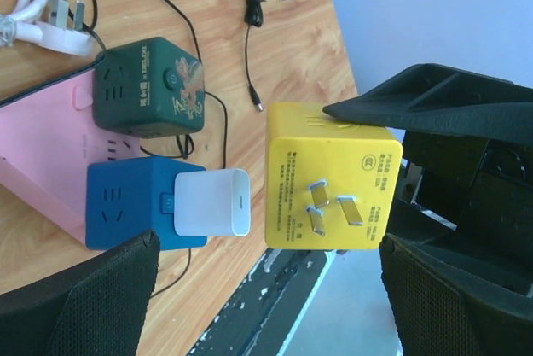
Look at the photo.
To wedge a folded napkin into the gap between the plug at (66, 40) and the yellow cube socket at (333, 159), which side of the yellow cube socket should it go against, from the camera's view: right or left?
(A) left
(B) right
A
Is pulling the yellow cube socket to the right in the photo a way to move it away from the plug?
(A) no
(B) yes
B
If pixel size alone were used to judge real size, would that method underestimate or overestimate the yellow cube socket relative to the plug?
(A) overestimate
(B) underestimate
A
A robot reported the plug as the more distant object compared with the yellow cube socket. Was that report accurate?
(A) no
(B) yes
B
